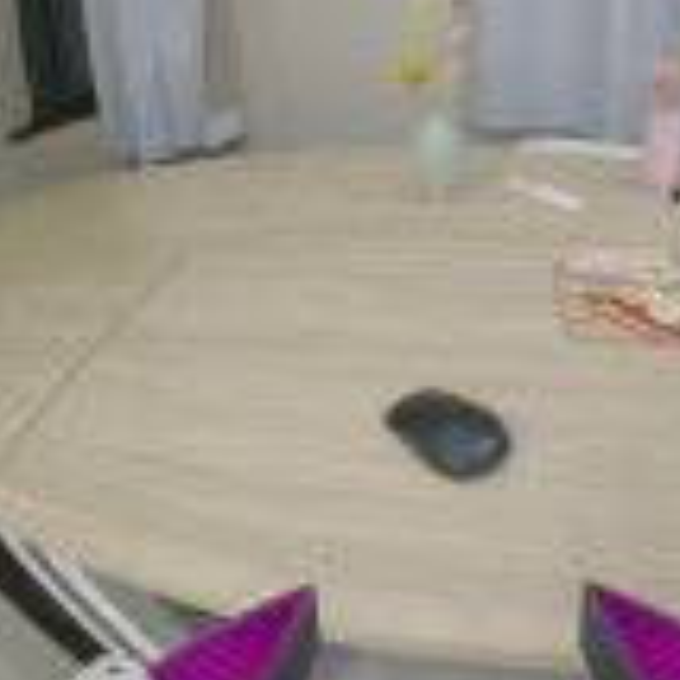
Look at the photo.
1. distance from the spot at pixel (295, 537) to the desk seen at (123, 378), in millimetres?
302 millimetres.
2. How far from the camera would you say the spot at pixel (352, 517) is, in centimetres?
38.7 centimetres.
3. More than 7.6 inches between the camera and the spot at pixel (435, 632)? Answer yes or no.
Yes.
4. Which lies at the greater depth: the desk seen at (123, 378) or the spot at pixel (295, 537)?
The desk seen at (123, 378).
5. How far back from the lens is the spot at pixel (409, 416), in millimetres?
430 millimetres.
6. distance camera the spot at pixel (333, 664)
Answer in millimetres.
1028 millimetres.
